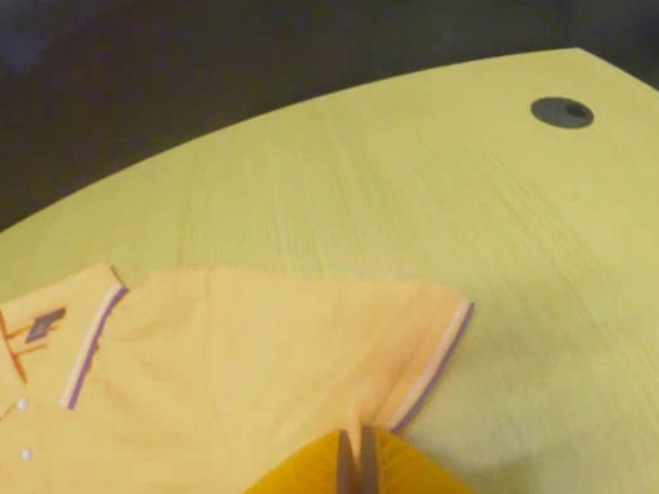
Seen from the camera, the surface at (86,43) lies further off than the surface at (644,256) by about 0.112 m.
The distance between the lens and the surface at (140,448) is 0.171 m.
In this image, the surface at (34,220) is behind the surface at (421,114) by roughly 0.072 m.
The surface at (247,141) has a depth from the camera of 0.362 m.
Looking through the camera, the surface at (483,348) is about 0.171 m away.
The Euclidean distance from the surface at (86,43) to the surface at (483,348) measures 0.433 m.
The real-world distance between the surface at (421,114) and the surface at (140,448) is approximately 0.345 m.
